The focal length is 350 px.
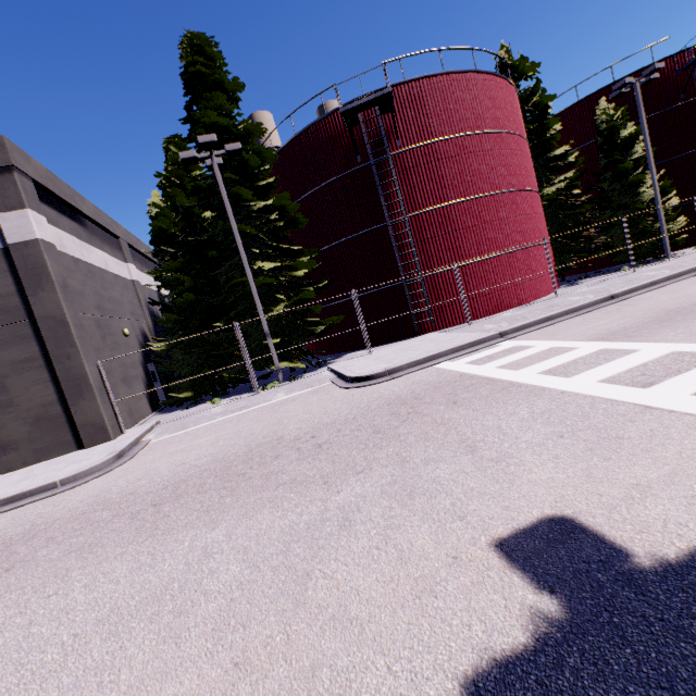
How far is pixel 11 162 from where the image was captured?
11672 mm

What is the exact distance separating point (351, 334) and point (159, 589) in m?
16.7

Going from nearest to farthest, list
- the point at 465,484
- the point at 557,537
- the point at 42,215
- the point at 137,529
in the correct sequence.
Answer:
the point at 557,537, the point at 465,484, the point at 137,529, the point at 42,215

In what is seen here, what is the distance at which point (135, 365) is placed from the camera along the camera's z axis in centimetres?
1733

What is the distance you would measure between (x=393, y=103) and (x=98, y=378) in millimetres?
17258

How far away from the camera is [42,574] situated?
16.3ft

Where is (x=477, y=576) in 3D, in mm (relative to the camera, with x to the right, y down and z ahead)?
(1070, 1885, 2865)

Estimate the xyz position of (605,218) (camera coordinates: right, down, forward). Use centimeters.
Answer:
(1734, -876, 2347)

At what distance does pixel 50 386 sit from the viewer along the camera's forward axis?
40.7 feet

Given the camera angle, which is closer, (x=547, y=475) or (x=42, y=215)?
(x=547, y=475)

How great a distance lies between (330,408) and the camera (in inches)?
374

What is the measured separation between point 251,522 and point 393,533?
83.1 inches

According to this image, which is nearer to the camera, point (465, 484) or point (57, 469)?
point (465, 484)

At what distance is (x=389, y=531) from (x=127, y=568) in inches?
137

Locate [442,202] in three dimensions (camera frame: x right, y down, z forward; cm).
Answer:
(474, -732, 1755)

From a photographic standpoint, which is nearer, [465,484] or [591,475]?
[591,475]

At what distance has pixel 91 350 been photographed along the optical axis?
1312 centimetres

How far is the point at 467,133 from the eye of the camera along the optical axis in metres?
17.6

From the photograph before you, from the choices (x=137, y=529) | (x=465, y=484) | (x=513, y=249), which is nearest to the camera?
(x=465, y=484)

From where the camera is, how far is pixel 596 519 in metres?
3.10

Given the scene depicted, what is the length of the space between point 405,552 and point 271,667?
1.42m

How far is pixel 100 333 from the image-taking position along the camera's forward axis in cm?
1473

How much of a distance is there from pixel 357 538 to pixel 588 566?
2.11 m
